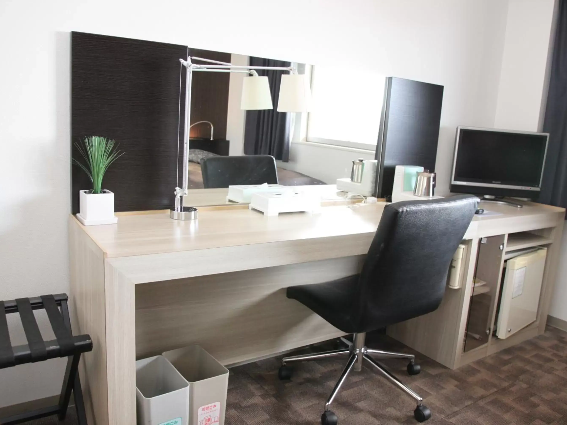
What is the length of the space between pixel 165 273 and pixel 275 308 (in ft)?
3.25

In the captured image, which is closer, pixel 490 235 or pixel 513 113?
pixel 490 235

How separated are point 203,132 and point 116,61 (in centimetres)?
43

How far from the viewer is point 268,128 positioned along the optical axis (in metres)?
2.25

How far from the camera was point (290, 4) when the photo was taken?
7.26 ft

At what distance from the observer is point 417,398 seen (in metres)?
2.05

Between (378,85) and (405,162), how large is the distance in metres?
0.44

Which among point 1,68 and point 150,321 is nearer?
point 1,68

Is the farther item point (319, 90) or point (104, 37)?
point (319, 90)

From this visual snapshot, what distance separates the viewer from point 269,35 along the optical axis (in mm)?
2187

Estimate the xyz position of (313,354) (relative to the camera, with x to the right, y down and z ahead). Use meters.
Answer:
(0.14, 0.67, 2.38)

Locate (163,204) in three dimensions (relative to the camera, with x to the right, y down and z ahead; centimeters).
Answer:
(-48, -3, 206)

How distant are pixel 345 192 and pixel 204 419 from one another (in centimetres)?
130

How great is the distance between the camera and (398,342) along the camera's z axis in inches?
109

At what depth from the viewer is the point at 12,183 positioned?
5.80 ft

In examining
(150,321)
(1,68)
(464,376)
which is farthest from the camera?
(464,376)

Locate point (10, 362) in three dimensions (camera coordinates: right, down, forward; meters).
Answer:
(-0.72, 0.40, 1.35)

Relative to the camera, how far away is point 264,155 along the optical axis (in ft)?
7.49

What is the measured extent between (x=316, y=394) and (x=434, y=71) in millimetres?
1842

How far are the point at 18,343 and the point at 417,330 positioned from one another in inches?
73.3

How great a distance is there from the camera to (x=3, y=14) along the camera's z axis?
165 centimetres

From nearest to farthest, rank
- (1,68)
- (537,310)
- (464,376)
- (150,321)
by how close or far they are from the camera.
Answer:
(1,68), (150,321), (464,376), (537,310)

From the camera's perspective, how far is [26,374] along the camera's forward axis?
1.93 m
